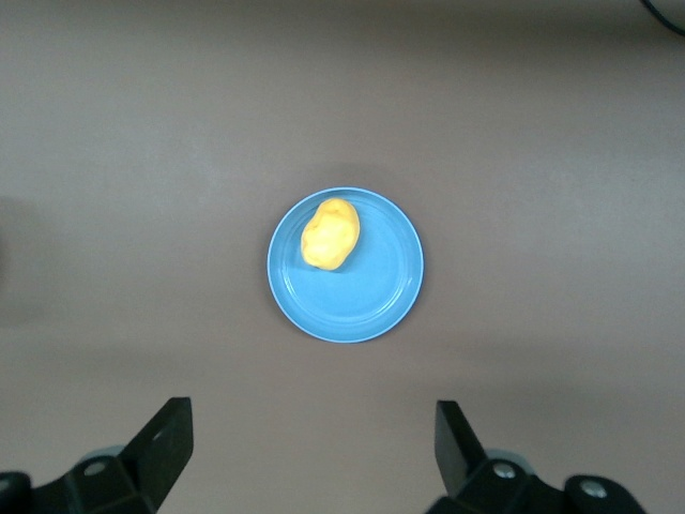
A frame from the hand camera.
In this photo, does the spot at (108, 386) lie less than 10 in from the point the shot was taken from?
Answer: no
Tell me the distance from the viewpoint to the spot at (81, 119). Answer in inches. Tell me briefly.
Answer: Along the camera's viewing axis, the spot at (81, 119) is 21.7 in out.
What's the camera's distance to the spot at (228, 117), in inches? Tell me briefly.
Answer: From the viewpoint of this photo, the spot at (228, 117) is 21.5 in away.
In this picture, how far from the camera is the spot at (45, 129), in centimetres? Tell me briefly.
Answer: The spot at (45, 129) has a depth from the camera of 55.2 cm.
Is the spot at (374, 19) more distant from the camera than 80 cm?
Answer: no
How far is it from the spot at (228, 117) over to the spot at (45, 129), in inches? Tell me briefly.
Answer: Measured in 3D, the distance from the spot at (228, 117) to the spot at (45, 129) is 9.8 in.
